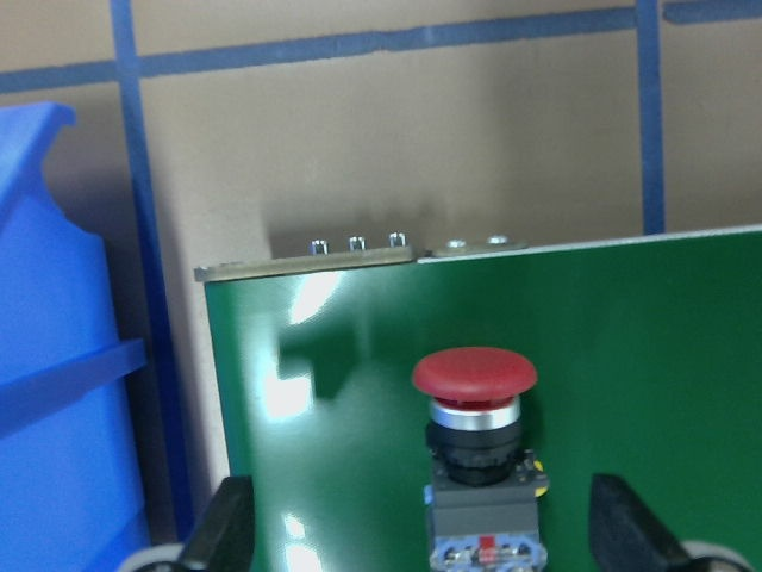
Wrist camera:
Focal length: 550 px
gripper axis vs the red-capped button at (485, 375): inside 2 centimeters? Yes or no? no
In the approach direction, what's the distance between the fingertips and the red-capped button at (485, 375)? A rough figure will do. 3 centimeters ahead.
